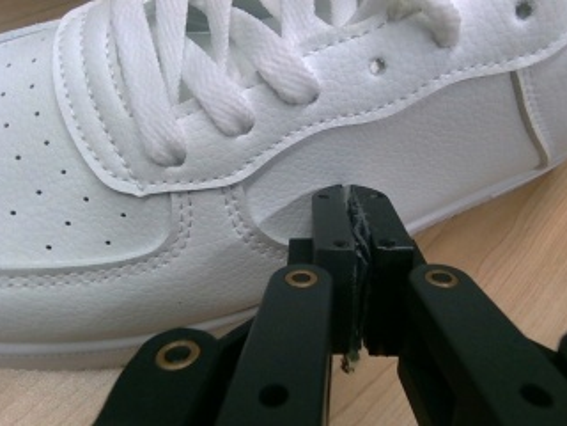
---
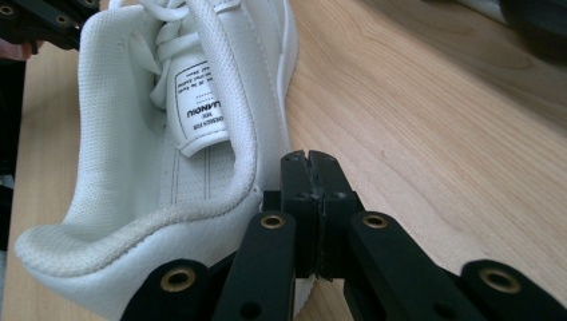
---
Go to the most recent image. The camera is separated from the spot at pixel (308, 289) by 13cm.
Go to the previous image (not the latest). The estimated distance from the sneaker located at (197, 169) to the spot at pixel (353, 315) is 6cm.
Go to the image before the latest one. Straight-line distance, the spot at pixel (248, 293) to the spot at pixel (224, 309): 1cm.
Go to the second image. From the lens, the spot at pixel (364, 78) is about 19cm away.
